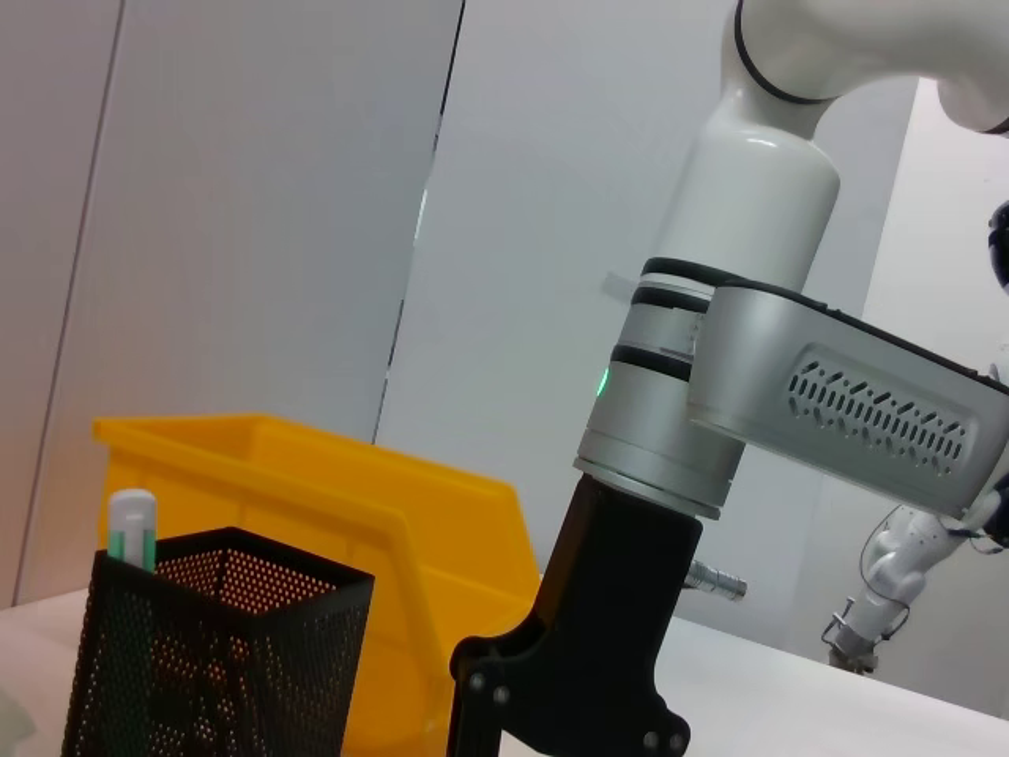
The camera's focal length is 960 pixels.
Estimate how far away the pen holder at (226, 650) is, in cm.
33.3
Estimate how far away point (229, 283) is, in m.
0.658
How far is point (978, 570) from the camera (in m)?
2.346
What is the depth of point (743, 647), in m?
0.767
